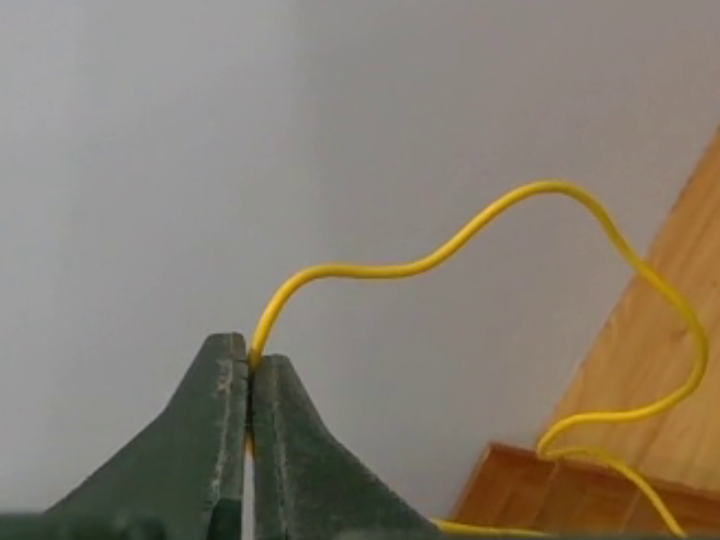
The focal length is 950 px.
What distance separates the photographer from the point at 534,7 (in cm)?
88.6

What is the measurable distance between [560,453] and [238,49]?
0.479 meters

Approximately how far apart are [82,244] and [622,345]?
52.7 cm

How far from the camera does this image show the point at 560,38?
0.906 metres

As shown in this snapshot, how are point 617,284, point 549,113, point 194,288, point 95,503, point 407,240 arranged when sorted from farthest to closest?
point 617,284 → point 549,113 → point 407,240 → point 194,288 → point 95,503

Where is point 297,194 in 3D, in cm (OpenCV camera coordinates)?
(-5.4, -6.3, 78.6)

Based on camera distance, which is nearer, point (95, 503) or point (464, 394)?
point (95, 503)

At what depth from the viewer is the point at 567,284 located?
0.947 metres

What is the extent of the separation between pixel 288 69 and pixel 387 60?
9.5 centimetres

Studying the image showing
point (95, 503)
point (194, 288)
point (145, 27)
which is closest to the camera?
point (95, 503)

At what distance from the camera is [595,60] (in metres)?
0.930

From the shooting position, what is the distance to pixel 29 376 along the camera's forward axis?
68.8 centimetres

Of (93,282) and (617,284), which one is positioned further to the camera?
(617,284)

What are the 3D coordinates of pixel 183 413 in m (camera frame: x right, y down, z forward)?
(-0.021, 0.017, 0.109)

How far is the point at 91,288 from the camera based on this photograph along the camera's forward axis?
2.309 ft

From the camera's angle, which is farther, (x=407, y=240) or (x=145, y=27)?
(x=407, y=240)

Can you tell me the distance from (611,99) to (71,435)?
0.597 m

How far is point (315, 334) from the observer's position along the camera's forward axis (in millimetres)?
810

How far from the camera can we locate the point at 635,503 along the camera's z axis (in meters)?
0.775

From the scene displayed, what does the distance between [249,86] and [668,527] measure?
47.9 centimetres

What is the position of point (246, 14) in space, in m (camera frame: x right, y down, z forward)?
(-0.091, -0.203, 0.743)

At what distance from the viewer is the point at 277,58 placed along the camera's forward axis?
29.97 inches

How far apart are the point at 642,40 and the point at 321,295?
422 mm
